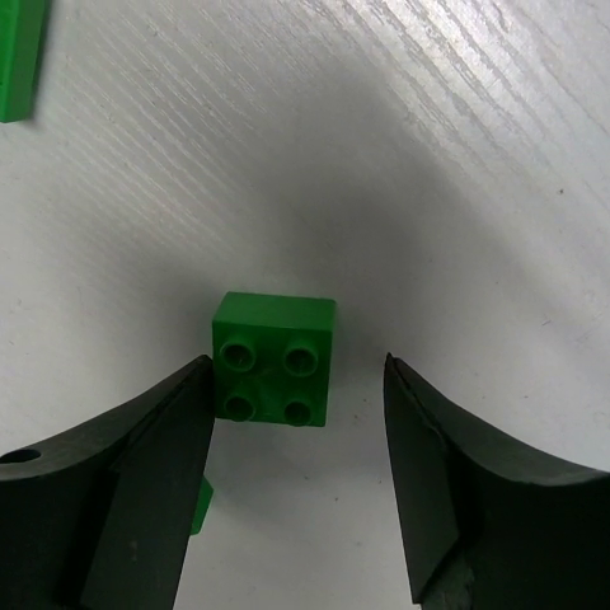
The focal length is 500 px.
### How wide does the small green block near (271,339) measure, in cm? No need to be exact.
3

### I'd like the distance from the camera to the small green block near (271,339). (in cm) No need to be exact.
13

